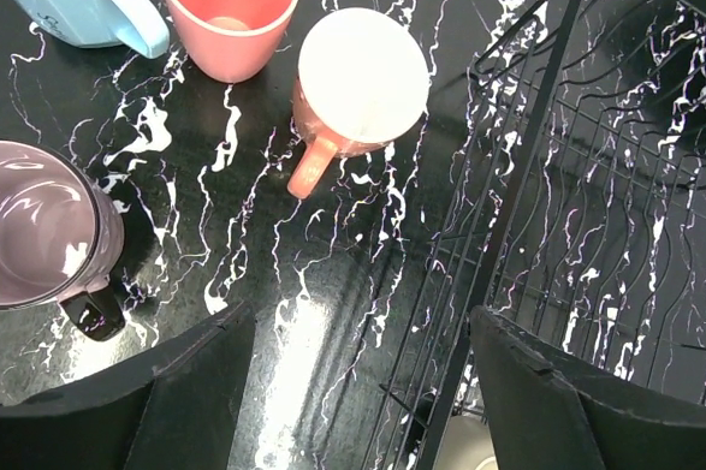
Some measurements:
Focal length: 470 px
[request] If the right half of the photo were blacked out, could you still see the pink cup at pixel (230, 7)?
[reply] Yes.
[request] From the camera's view, which side of the terracotta mug at pixel (361, 95) should you push, right or left, to slide it away from the pink cup at pixel (230, 7)?
[reply] Left.
[request] If the gripper ignored the item closer to the image's bottom edge, which of the pink cup at pixel (230, 7) or the terracotta mug at pixel (361, 95) would it pick?
[reply] The pink cup.
